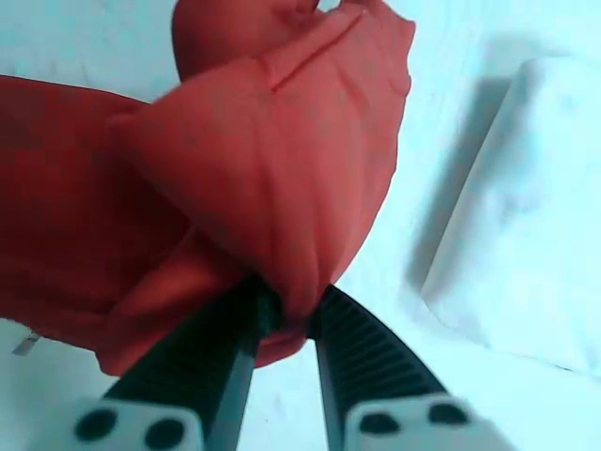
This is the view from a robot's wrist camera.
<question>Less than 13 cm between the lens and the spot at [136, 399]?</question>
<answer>yes</answer>
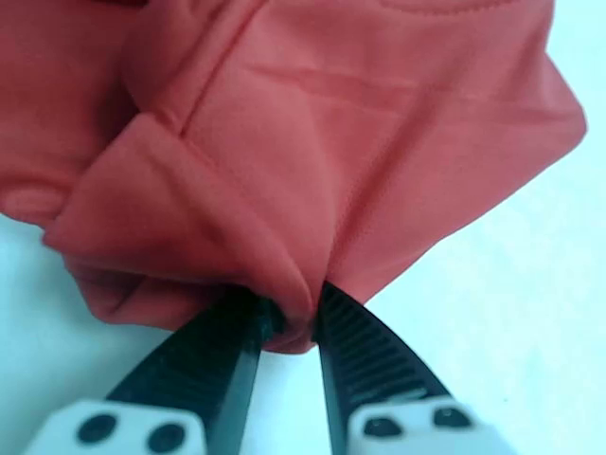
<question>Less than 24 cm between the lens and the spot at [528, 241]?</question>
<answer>yes</answer>
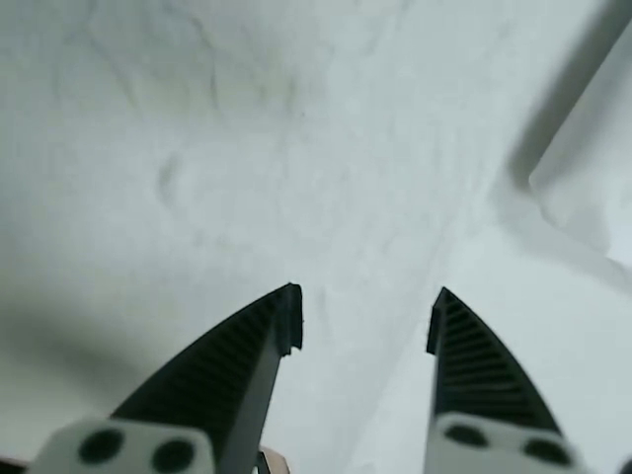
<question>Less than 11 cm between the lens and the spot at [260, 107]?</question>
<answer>no</answer>
